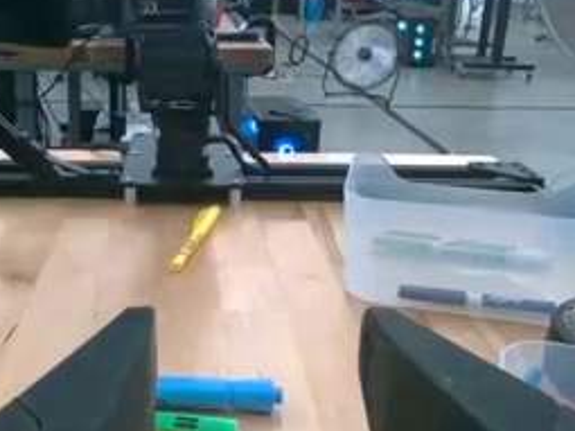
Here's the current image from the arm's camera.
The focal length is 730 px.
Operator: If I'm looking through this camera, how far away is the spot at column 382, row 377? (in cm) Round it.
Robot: 10 cm
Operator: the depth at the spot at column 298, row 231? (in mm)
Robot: 726 mm
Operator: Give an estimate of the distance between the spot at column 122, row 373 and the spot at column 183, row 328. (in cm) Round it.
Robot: 45 cm
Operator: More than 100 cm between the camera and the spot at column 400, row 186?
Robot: no
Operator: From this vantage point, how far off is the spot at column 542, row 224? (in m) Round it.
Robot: 0.57 m
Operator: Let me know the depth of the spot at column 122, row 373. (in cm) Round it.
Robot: 8 cm
